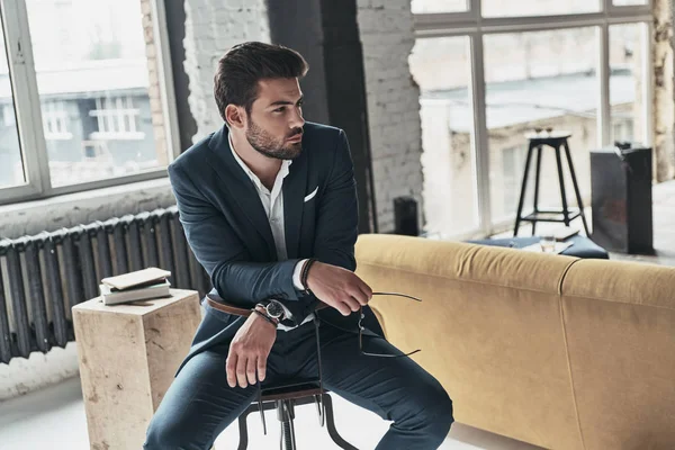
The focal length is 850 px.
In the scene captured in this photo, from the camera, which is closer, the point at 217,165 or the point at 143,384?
the point at 217,165

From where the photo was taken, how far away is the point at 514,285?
2.59 m

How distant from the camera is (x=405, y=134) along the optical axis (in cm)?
564

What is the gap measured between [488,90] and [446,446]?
4.16m

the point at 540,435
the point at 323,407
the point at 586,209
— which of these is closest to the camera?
the point at 323,407

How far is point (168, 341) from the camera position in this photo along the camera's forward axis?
2.88 meters

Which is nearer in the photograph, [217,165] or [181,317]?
[217,165]

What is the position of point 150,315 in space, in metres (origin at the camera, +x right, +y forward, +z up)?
(-0.63, 2.82, -0.30)

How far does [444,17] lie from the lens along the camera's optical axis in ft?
20.2

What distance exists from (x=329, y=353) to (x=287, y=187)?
45 centimetres

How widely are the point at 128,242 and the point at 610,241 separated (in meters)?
3.60

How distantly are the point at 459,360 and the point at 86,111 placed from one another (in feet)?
8.65

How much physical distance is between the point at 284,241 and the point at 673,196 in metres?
6.56

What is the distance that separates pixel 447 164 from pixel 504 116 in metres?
0.83

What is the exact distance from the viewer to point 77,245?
4121 millimetres

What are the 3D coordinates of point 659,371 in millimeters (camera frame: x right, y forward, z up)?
(894, 2346, -407)

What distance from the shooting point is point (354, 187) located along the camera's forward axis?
235cm

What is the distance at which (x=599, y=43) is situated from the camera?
25.7ft

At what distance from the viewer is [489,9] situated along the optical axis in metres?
6.62

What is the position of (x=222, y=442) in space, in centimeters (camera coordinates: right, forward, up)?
(-45, 333, -86)

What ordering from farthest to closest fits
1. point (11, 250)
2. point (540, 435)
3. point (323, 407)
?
point (11, 250) → point (540, 435) → point (323, 407)

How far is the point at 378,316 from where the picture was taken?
3.15m

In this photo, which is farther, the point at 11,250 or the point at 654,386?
the point at 11,250
